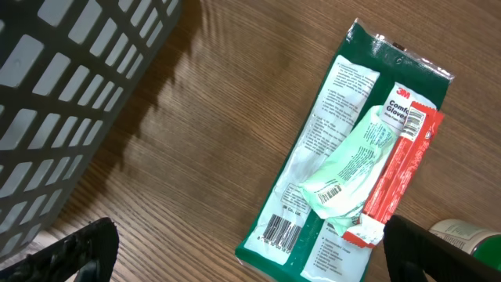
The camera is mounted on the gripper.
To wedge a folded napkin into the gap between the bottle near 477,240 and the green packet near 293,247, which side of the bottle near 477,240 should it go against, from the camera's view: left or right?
left
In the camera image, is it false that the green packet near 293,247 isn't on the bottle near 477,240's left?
yes
